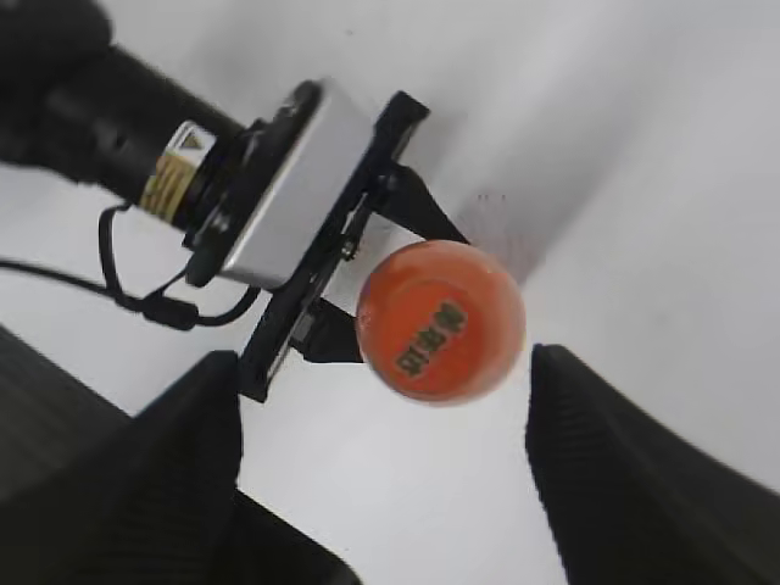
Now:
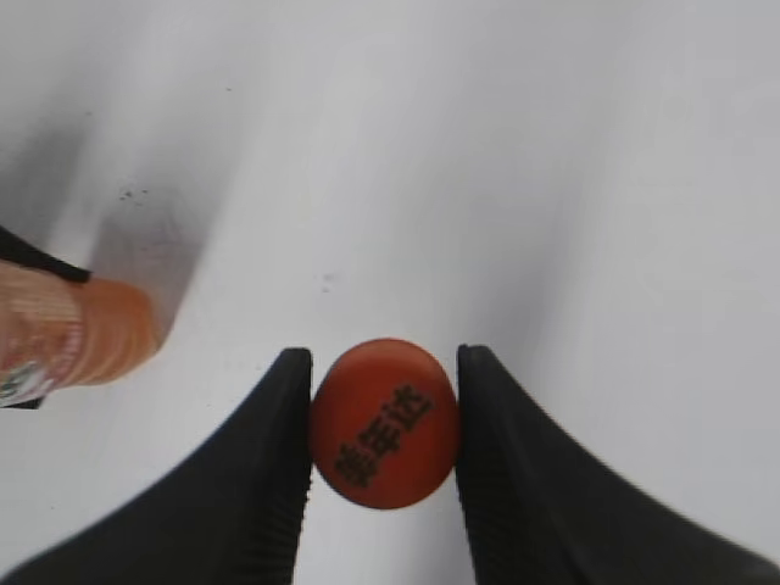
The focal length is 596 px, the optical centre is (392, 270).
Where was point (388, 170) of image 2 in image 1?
[717, 260]
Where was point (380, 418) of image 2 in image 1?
moved
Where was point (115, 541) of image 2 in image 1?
on the gripper
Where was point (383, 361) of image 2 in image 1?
moved
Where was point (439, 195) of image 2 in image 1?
[763, 299]
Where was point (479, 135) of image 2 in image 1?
out of view
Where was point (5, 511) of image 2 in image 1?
[295, 458]
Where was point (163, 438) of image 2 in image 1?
[439, 441]
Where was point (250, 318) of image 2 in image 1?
hidden
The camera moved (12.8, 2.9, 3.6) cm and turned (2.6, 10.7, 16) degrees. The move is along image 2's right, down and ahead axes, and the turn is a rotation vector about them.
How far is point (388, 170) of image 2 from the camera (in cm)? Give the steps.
Match in image 1: (717, 260)
Lens distortion: small
With the camera's turn undone = (717, 260) rotated by (-2.6, -10.7, -16) degrees = (575, 219)
Parallax in x = 575 − 388 = 187 px
Pixels from centre = 575 − 392 = 183 px
Depth = (focal length × move right − pixels from centre × move ahead) / parallax = (596 × 12.8 − 183 × 3.6) / 187 = (7628.8 − 658.8) / 187 = 6970 / 187 = 37.3 cm
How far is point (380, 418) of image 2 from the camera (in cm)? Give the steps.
Match in image 1: it moved, so can't triangulate
Depth by eye ≈ 10.5 cm
